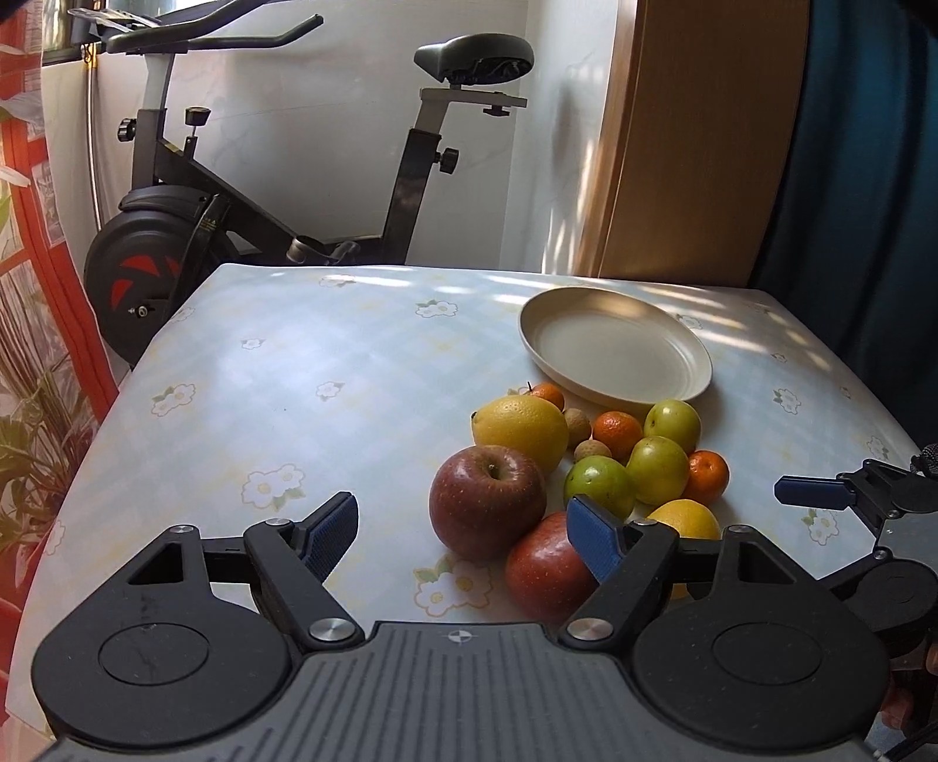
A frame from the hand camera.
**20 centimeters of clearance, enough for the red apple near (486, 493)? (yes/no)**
yes

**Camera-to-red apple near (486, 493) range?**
21 centimeters

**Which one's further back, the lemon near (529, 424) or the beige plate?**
the beige plate

